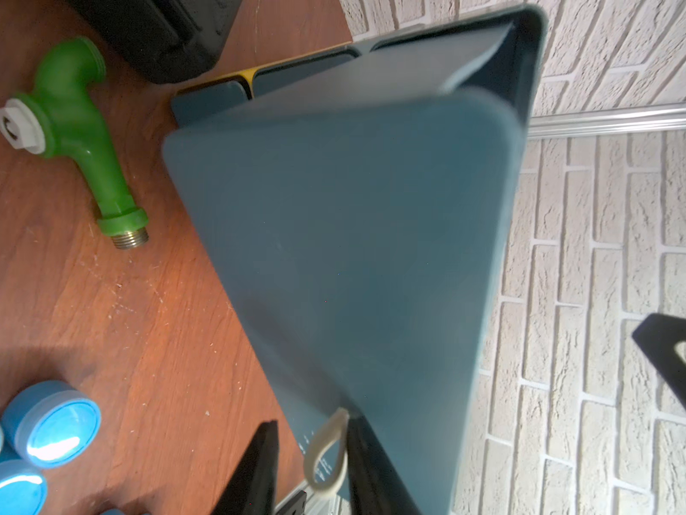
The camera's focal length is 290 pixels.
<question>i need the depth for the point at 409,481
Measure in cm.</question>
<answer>10.1 cm</answer>
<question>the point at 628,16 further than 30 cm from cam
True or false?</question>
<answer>true</answer>
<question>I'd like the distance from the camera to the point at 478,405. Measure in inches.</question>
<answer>24.4 in</answer>
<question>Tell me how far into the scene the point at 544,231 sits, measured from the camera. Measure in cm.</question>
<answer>65.3 cm</answer>
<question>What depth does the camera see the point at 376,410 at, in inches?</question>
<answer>3.5 in</answer>
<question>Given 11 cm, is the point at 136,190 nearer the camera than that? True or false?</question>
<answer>false</answer>
